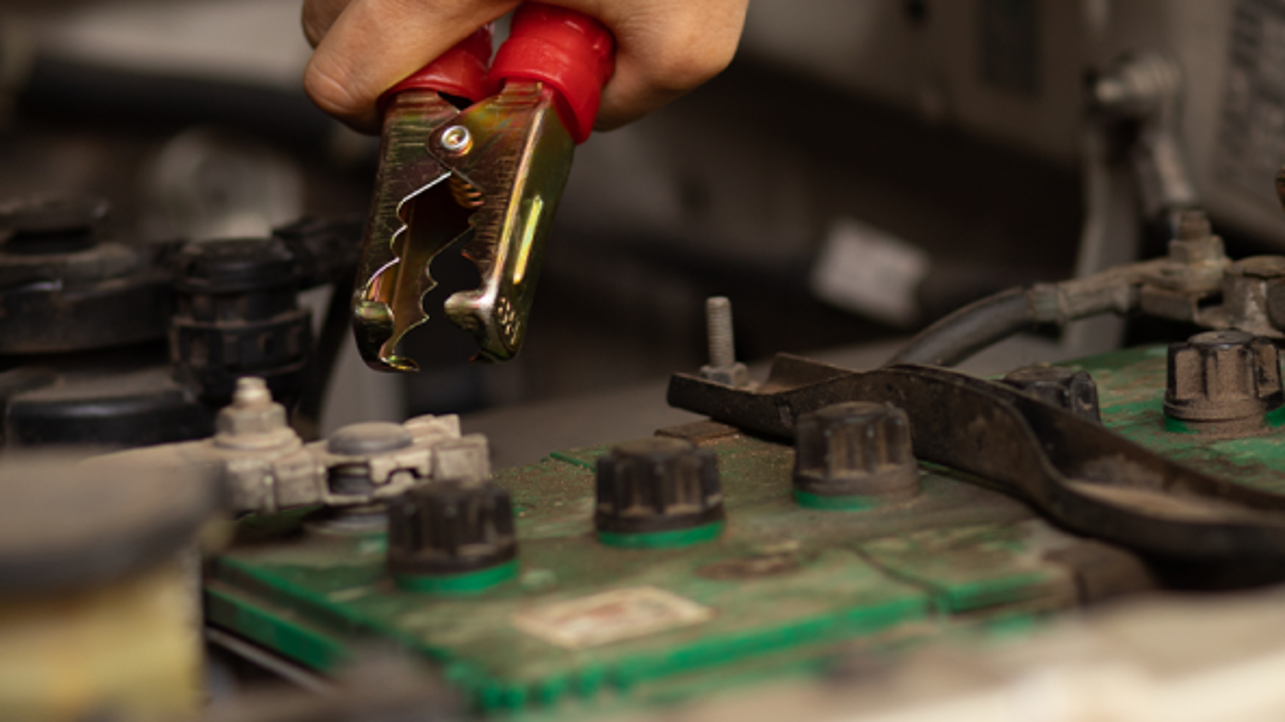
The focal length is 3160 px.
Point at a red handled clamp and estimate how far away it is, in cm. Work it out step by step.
Pixel: (477, 181)
Endpoints: (384, 367), (557, 7)
Span in pixels = sqrt((557 - 384)**2 + (367 - 7)**2) = 399 px
Real span ~ 8.1 cm
Distance = focal length * real span / span in pixels = 3160 * 8.1 / 399 = 64.2 cm
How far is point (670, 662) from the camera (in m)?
0.53
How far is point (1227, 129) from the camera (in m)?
0.82
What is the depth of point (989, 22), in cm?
92.5
